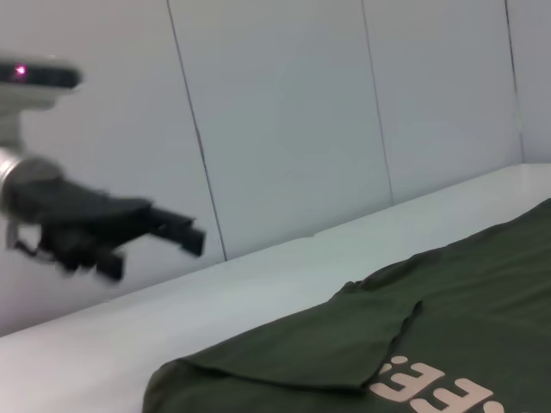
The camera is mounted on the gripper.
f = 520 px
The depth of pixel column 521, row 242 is 67.3 cm.
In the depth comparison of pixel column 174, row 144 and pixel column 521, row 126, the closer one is pixel column 174, row 144.
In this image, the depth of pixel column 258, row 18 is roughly 91.3 cm.
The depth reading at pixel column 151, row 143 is 84.7 cm.
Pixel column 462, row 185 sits 111.5 cm from the camera.
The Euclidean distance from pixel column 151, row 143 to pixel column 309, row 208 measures 31.7 cm.
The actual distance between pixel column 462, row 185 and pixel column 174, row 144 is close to 61.8 cm.
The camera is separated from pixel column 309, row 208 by 98.7 cm.
